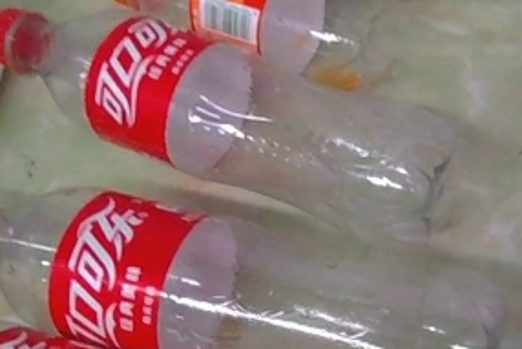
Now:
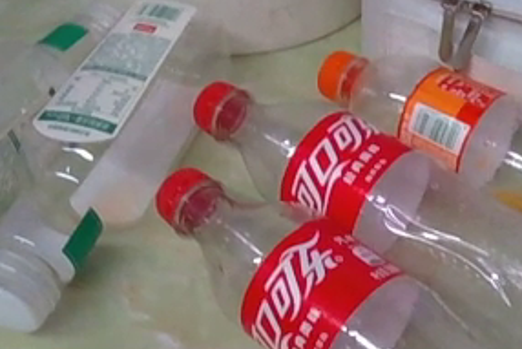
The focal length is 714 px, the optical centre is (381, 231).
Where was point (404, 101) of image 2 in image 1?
out of view
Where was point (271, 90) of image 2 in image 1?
[64, 14]
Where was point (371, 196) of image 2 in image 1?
[172, 117]
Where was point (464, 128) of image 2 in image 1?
[254, 14]
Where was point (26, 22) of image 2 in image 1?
out of view
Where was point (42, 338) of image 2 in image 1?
out of view
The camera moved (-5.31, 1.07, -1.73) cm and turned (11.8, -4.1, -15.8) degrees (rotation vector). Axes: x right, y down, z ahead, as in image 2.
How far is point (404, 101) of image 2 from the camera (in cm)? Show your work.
In image 1: out of view, so can't triangulate
Depth by eye ≈ 37.6 cm
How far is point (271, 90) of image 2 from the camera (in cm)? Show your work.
In image 1: (64, 14)
Lens distortion: small
Corrected for the turn = (64, 14) rotated by (-11.8, 4.1, 15.8) degrees = (182, 104)
Disparity in x = 182 - 271 = -89 px
Pixels from centre = 182 - 381 = -199 px
Depth = (focal length · move right - pixels from centre · move ahead) / disparity = (714 · (-5.31) - (-199) · (-1.73)) / (-89) = (-3791.34 - 344.27) / (-89) = -4135.61 / (-89) = 46.5 cm
